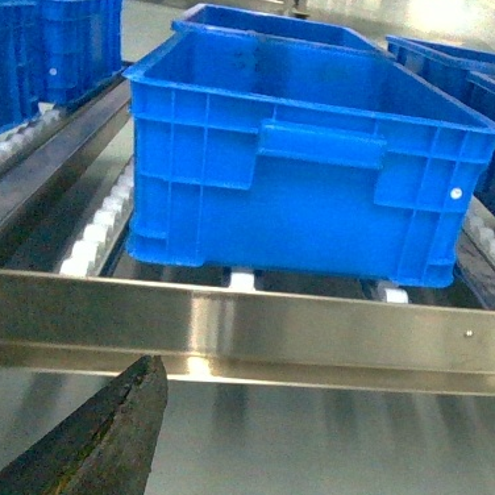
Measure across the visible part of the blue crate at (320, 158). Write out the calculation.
Actual size ≈ 29.9 cm
Endpoints: (135, 142), (480, 172)
Apparent size = √((480 - 135)² + (172 - 142)²) = 346 px
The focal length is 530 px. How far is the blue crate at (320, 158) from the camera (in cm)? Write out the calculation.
Distance = focal length × actual size / apparent size = 530 × 29.9 / 346 = 45.8 cm
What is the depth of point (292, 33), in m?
1.121
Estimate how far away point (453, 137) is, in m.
0.454
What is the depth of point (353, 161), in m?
0.435
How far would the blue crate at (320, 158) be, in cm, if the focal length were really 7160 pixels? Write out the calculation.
Distance = focal length × actual size / apparent size = 7160 × 29.9 / 346 = 618.7 cm
